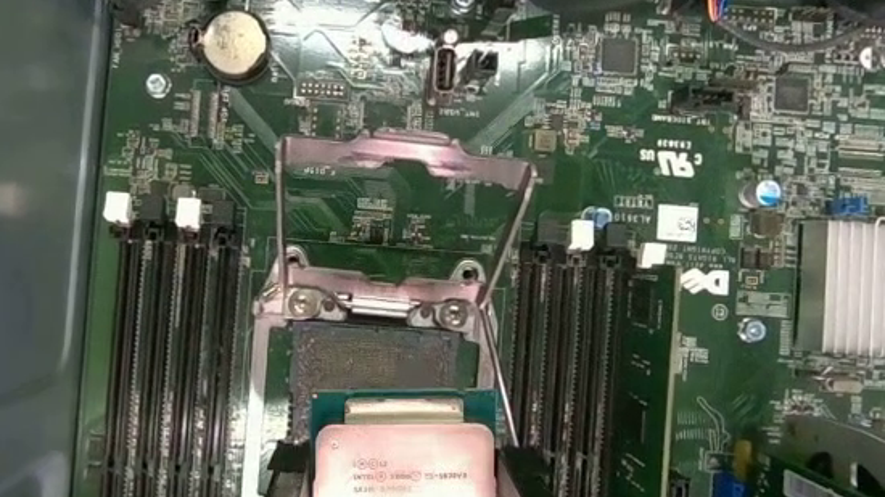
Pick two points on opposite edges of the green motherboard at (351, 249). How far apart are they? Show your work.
True span ≈ 22.6 cm
Edges: (94, 249), (798, 249)
Apparent span = 798 - 94 = 704 px
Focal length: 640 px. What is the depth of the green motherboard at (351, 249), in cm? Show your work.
Distance = focal length × true span / apparent span = 640 × 22.6 / 704 = 20.5 cm
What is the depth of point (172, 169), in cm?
20.1
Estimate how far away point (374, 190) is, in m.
0.203
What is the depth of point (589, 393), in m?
0.199
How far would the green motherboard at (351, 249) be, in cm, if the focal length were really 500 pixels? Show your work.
Distance = focal length × true span / apparent span = 500 × 22.6 / 704 = 16.1 cm
